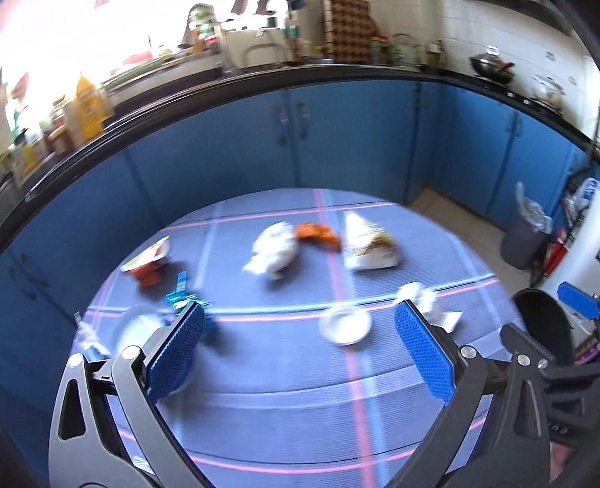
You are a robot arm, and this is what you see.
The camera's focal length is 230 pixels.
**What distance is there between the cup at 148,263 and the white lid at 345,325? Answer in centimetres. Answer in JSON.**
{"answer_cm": 23.6}

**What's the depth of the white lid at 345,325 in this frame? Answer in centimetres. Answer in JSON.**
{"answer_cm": 20.4}

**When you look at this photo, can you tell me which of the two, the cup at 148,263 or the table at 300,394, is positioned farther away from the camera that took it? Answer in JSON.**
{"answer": "cup"}

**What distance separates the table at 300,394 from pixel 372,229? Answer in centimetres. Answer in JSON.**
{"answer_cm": 18.0}

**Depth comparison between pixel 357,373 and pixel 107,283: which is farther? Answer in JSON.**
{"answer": "pixel 107,283"}

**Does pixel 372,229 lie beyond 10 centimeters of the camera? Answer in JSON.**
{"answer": true}

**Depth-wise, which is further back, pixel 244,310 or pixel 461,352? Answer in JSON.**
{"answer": "pixel 244,310"}

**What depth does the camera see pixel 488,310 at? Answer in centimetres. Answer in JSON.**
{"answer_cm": 18.5}

